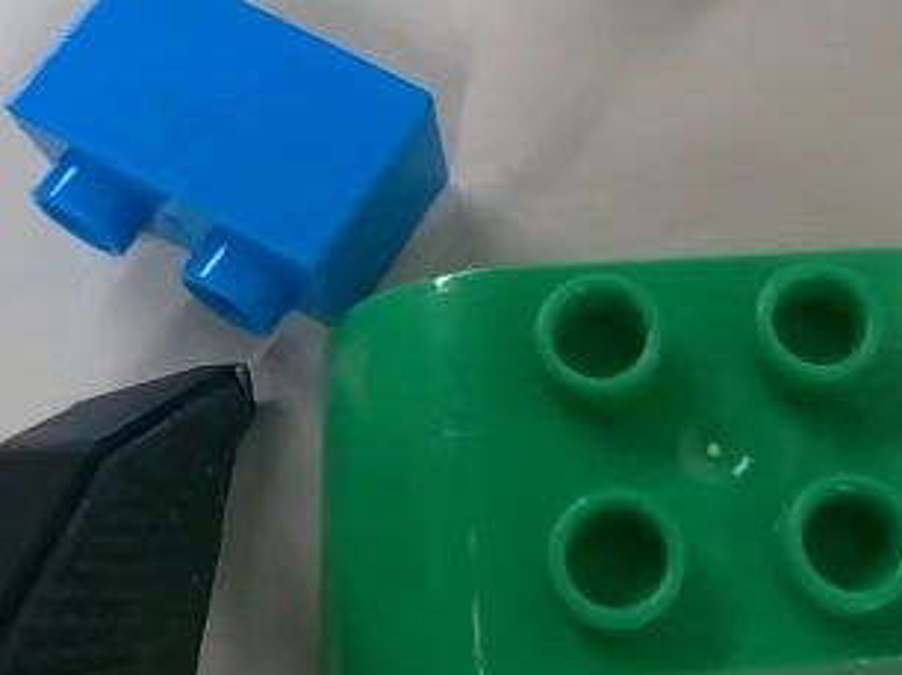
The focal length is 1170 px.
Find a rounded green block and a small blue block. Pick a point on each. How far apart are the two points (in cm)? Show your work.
Rounded green block: pixel (694, 473), depth ≈ 8.3 cm
Small blue block: pixel (231, 172), depth ≈ 9.6 cm
Offset across the image ≈ 4.3 cm
Depth offset = 9.6 − 8.3 = 1.3 cm
Total distance = √(offset across the image² + depth offset²) = √(4.3² + 1.3²) = 4.5 cm
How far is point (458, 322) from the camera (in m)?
0.087
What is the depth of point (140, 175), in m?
0.095
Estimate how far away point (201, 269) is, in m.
0.096
